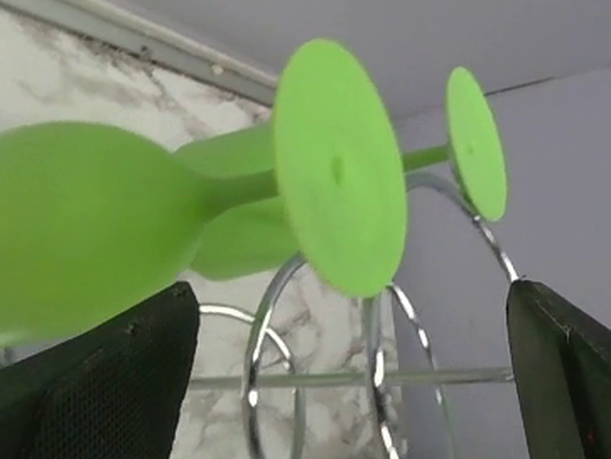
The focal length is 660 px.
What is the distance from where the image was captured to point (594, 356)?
0.302 ft

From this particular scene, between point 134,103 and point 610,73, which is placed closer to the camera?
point 134,103

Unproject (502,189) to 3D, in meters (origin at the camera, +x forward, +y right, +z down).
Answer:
(0.327, 0.100, -0.020)

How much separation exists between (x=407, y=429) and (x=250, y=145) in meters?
0.50

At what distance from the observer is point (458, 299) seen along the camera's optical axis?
0.76 metres

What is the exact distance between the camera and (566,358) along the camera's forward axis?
0.10 metres

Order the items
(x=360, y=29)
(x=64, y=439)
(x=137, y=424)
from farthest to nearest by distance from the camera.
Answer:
(x=360, y=29), (x=137, y=424), (x=64, y=439)

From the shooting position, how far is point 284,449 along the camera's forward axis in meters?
0.54

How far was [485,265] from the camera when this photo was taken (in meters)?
0.74

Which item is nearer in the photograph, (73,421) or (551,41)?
(73,421)

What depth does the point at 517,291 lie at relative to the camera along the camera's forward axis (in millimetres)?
136

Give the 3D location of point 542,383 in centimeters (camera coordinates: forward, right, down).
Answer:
(11.5, 4.3, 2.8)

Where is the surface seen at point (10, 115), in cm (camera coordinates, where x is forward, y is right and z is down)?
(38.4, -16.1, -6.3)

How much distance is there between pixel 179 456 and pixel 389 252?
0.30 metres

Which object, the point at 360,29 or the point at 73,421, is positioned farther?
the point at 360,29

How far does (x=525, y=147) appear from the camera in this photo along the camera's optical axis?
0.72m

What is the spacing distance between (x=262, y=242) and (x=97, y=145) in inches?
5.23

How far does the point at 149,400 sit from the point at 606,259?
0.65 m

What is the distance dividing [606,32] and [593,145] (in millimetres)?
132

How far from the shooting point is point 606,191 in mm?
670

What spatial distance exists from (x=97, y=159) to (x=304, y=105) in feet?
0.26

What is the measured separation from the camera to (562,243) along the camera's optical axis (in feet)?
2.27

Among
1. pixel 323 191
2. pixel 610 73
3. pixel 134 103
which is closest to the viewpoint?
pixel 323 191
